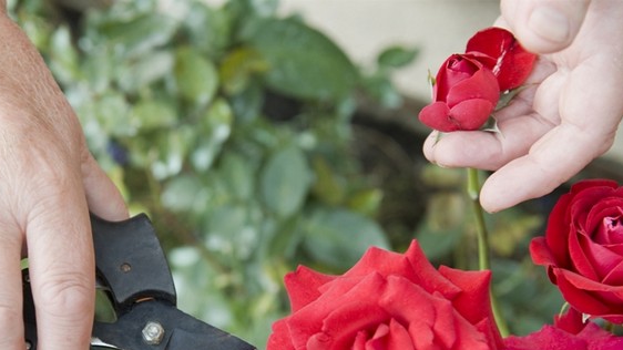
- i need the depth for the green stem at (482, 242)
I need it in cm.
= 55.1
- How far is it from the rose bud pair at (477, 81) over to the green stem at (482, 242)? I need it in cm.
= 9.2
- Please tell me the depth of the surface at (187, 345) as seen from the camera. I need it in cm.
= 56.4
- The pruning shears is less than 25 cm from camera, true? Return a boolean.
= False
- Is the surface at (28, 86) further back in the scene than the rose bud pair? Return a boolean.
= True
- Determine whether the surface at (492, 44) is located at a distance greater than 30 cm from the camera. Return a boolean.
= True
